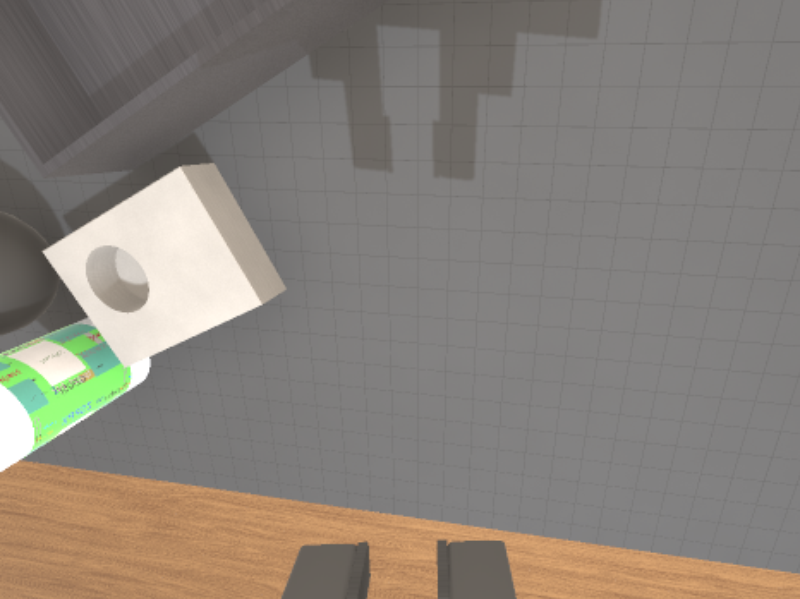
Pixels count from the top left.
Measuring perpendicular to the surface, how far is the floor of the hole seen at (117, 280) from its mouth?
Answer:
1.9 cm
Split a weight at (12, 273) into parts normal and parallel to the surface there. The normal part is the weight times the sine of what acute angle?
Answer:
12 deg
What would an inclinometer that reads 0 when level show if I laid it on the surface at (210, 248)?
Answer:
0 deg
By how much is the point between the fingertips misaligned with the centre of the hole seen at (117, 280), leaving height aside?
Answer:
17.7 cm
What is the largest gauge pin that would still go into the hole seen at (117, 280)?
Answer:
3.5 cm
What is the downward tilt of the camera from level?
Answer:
66 deg
